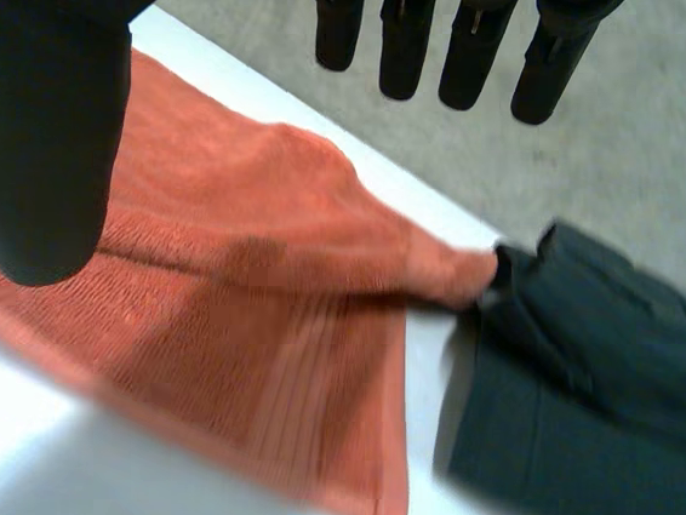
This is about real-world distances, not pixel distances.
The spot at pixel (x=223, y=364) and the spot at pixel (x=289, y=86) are 20.2 inches apart.
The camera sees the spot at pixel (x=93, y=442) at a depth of 6.4 inches.
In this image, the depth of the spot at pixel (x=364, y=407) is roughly 9.6 inches.
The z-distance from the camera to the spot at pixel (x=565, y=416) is 9.1 inches.
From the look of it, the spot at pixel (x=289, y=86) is 25.4 inches from the camera.
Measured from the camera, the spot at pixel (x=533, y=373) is 9.8 inches away.
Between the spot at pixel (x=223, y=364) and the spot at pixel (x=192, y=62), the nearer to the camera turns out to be the spot at pixel (x=223, y=364).
